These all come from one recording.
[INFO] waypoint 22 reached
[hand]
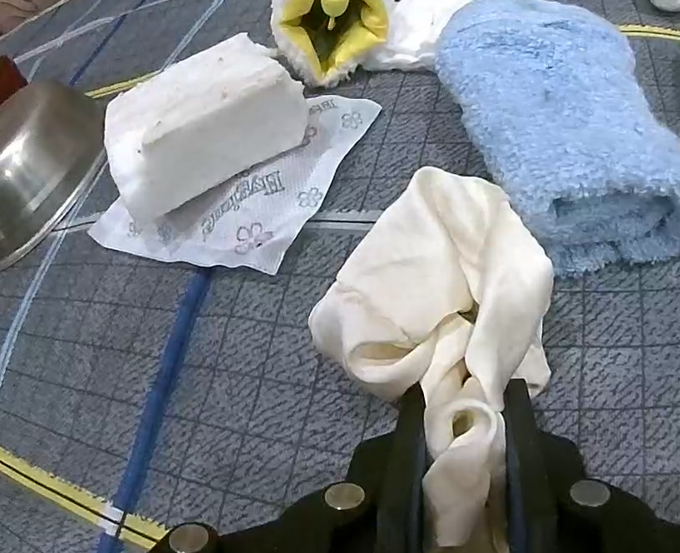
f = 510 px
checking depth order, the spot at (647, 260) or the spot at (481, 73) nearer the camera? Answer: the spot at (647, 260)
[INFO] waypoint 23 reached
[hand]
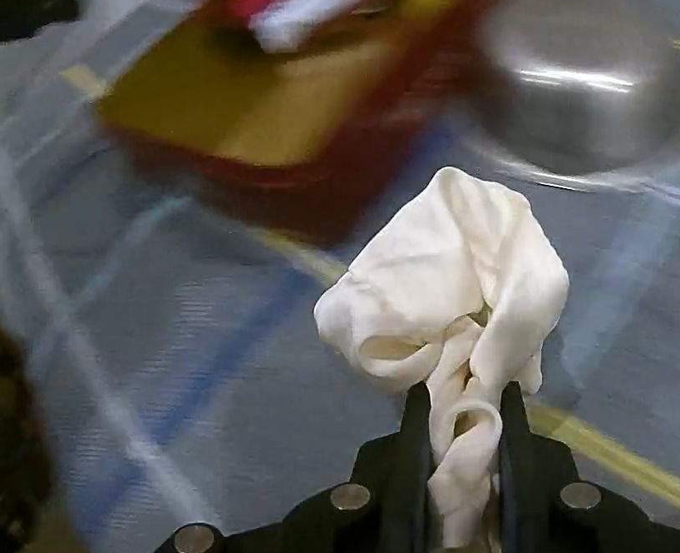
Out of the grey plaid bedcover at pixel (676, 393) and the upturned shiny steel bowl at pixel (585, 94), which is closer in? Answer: the grey plaid bedcover
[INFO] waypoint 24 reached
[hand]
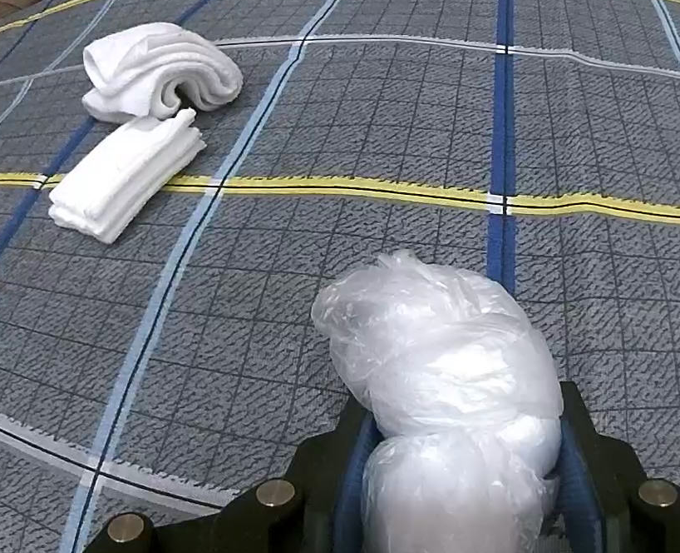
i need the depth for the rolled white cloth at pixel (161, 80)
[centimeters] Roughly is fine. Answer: roughly 19 cm
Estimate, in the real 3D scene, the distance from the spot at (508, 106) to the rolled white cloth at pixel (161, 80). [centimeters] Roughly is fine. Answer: roughly 15 cm
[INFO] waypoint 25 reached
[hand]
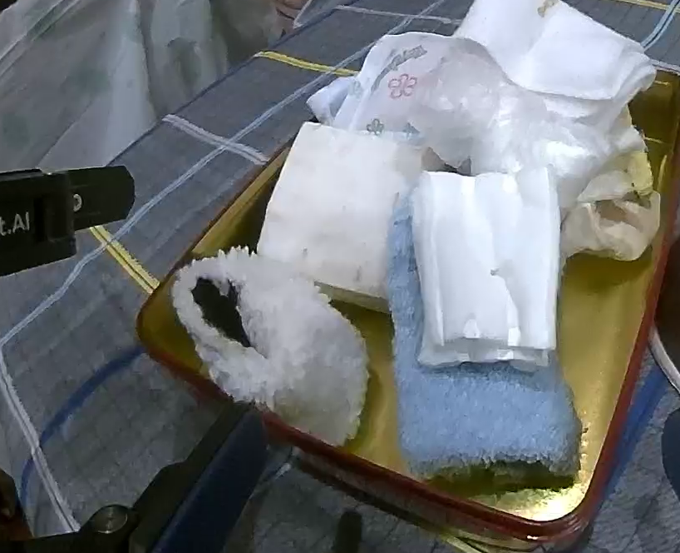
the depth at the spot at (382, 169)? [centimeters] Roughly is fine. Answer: roughly 20 cm
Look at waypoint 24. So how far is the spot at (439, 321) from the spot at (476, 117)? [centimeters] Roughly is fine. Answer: roughly 12 cm
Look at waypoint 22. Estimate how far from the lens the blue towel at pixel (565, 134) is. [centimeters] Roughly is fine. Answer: roughly 12 cm
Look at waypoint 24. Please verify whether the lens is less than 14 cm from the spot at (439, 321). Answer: yes
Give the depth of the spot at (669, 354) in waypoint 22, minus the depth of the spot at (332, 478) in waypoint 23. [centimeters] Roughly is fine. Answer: -6 cm
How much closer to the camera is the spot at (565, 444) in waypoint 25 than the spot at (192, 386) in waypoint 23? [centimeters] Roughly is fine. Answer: 7 cm
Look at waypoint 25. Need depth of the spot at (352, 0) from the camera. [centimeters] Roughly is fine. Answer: roughly 50 cm
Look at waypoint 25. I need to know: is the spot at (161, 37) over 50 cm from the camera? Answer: yes
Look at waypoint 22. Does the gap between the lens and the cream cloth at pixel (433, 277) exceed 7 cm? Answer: yes
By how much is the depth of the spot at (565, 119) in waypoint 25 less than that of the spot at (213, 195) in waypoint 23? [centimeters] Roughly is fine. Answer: 8 cm
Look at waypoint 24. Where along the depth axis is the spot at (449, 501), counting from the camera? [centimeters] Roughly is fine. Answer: roughly 8 cm
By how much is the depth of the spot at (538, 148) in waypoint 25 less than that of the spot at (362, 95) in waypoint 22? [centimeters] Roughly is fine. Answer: 5 cm
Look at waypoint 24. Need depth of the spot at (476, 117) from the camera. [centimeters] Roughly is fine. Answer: roughly 19 cm
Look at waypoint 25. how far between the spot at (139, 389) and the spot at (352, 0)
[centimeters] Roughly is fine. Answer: roughly 45 cm
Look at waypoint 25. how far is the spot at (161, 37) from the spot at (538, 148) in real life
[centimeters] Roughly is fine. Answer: roughly 77 cm
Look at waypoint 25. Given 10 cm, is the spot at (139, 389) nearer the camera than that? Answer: no
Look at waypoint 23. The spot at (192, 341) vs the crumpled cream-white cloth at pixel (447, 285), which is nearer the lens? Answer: the crumpled cream-white cloth at pixel (447, 285)
